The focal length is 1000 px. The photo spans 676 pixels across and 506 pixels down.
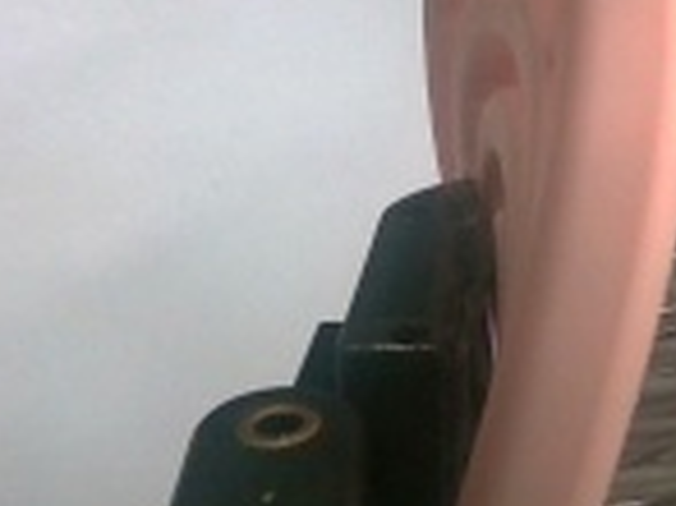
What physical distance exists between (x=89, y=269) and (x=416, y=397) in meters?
0.27

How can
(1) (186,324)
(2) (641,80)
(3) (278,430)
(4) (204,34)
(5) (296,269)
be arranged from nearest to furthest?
(2) (641,80) → (3) (278,430) → (1) (186,324) → (5) (296,269) → (4) (204,34)

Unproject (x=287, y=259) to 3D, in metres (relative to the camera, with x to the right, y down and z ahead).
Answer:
(-0.016, 0.002, 0.359)

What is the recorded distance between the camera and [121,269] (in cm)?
33.6

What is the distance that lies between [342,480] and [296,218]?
0.999 feet

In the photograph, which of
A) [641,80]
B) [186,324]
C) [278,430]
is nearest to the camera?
[641,80]

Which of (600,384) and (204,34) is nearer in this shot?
(600,384)

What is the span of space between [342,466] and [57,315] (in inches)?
10.35

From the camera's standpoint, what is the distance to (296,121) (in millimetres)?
399

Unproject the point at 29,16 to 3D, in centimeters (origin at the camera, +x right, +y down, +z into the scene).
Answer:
(-11.0, -8.7, 38.8)

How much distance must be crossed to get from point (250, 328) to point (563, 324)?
284 mm

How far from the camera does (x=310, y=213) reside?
37.4 cm

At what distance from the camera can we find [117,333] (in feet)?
1.06

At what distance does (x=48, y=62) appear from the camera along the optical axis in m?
0.38

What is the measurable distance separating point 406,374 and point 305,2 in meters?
0.39

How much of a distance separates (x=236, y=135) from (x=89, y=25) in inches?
2.75

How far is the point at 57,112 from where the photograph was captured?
365 mm

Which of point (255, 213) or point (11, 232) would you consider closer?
point (11, 232)

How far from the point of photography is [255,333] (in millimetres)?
336

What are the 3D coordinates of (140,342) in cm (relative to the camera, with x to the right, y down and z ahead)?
(-5.9, 2.7, 32.2)

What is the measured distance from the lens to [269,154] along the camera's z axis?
0.39 metres

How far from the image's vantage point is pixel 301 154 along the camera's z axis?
0.39m
